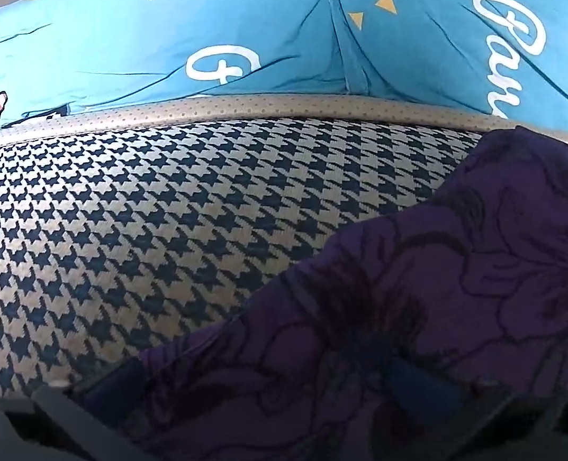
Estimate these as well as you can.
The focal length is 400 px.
Prompt: What's the range from the camera to point column 447, row 312? Report lengths in meters. Roughly is fine. Tell me briefly.
Response: Roughly 0.14 metres from the viewpoint.

Prompt: Please report the distance between the lens and the bright blue printed cover seen at column 209, row 36. Report lengths in meters. Roughly is fine. Tell me briefly.
Response: Close to 0.36 metres.

Prompt: Which of the cushion seen at column 78, row 248 and point column 200, row 298 is at the greater distance from the camera? Answer in a sentence.
Response: That would be the cushion seen at column 78, row 248.

Prompt: Tell me how far into the scene point column 12, row 54 sits, measured from the camera. Report lengths in meters. Roughly is fine. Answer in a sentence.
Response: It's about 0.38 metres away.

Prompt: Can you tell how far point column 405, row 325 is from the camera? Report lengths in meters. Roughly is fine. Tell me briefly.
Response: 0.14 metres.

Prompt: Which one is closer to the lens, point column 491, row 89 or point column 494, row 168, in this image? Tell me briefly.
Response: point column 494, row 168

